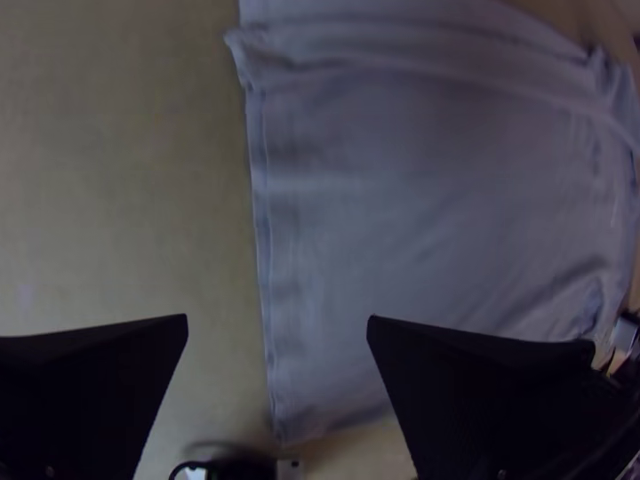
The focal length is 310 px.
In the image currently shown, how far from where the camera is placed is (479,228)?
0.757 ft

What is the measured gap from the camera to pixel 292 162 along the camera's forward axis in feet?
0.630

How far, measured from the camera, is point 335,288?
0.695 ft

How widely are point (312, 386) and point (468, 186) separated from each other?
0.654 ft

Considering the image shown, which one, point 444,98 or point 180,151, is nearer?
point 180,151

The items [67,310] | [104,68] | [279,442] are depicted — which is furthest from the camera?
[279,442]

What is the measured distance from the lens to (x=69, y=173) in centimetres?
15.9

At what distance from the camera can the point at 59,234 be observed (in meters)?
0.163

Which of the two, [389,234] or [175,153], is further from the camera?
[389,234]

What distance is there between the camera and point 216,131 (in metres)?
0.178

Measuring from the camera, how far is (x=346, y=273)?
0.695 ft

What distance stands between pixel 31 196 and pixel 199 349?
178 millimetres

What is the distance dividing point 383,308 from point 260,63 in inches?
7.55

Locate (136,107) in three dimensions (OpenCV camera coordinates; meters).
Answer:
(-0.118, -0.090, 0.162)

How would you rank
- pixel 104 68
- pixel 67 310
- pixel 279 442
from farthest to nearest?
pixel 279 442 > pixel 67 310 > pixel 104 68

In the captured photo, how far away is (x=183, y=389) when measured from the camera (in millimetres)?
201

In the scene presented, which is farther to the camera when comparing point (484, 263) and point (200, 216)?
point (484, 263)

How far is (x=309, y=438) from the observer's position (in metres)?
0.232

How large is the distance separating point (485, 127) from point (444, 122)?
0.148 ft

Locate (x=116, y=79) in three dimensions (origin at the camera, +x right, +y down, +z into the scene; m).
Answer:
(-0.134, -0.112, 0.155)

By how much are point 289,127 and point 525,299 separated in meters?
0.274

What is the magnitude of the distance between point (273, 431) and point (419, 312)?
0.513ft

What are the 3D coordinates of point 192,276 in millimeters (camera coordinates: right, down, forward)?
(-84, 25, 190)
